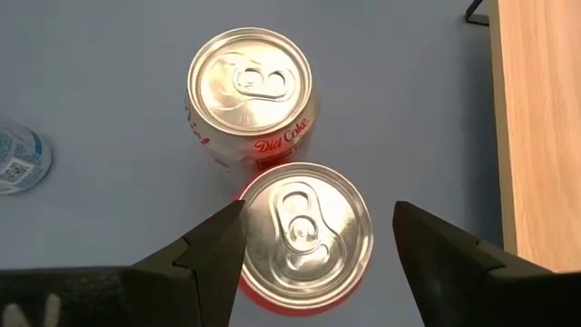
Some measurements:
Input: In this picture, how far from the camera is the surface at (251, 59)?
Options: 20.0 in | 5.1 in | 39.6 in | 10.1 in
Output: 5.1 in
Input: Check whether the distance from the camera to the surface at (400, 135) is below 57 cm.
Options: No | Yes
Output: Yes
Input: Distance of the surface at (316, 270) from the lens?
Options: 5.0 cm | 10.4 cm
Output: 10.4 cm
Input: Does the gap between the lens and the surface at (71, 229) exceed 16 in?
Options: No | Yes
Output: No
